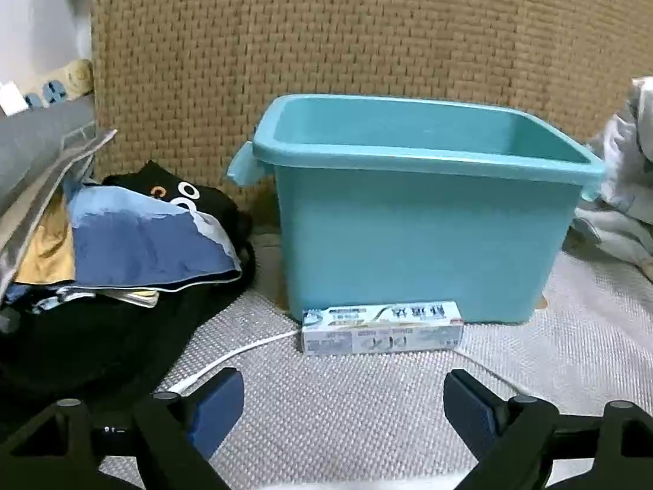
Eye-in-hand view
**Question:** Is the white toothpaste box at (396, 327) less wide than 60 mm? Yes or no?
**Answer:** yes

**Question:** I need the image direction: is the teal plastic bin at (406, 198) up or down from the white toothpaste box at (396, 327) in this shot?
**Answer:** up

